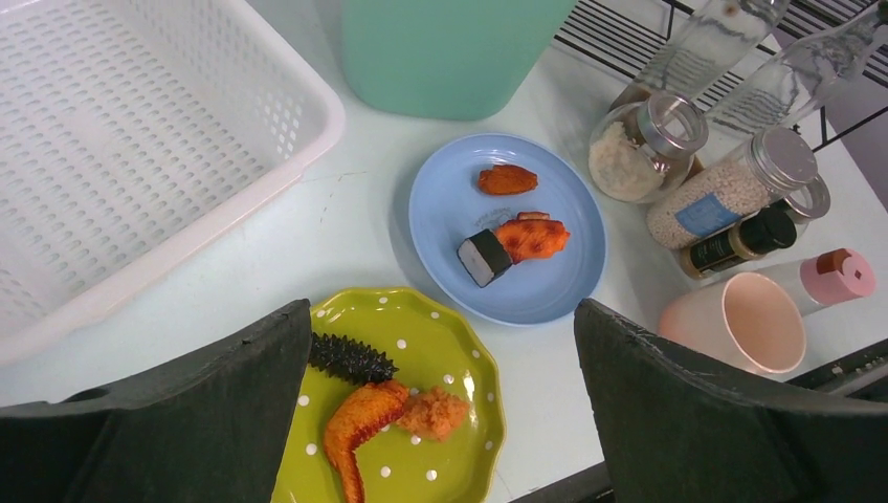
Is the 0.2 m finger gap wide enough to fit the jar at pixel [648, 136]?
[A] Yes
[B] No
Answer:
[A]
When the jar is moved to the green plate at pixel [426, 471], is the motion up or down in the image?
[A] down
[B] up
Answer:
[A]
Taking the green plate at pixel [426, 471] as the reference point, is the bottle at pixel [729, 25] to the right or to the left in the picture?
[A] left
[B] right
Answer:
[B]
